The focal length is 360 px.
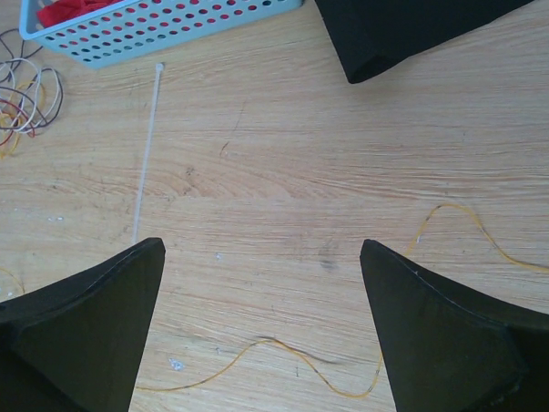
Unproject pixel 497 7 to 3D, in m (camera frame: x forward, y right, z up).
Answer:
(0.276, 0.178, 0.158)

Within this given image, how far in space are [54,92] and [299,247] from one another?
38.2cm

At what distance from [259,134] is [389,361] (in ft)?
0.840

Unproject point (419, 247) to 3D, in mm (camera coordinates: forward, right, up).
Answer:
(272, 113, -32)

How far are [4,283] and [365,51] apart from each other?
47.6 cm

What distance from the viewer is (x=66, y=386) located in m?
0.079

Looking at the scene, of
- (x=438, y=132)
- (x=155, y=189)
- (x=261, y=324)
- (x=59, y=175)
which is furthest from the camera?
(x=59, y=175)

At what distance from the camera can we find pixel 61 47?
37.4 centimetres

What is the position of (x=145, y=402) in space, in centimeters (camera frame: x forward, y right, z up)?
(33.2, -12.2, -18.6)

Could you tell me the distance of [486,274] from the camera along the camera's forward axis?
254mm

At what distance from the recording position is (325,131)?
1.030ft

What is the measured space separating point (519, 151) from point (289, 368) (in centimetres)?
24.5

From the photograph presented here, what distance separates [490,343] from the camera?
0.062 m

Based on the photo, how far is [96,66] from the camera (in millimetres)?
415

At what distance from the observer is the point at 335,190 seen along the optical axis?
0.992 feet

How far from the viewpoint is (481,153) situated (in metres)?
0.268

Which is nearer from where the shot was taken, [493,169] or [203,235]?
[493,169]

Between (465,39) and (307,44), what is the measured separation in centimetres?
13.6

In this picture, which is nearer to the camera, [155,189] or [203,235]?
[203,235]

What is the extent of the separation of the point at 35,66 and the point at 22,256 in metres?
0.252

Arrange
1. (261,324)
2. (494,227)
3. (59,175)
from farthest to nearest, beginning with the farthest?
(59,175), (261,324), (494,227)

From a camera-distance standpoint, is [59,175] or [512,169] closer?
[512,169]

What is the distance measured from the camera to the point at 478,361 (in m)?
0.065
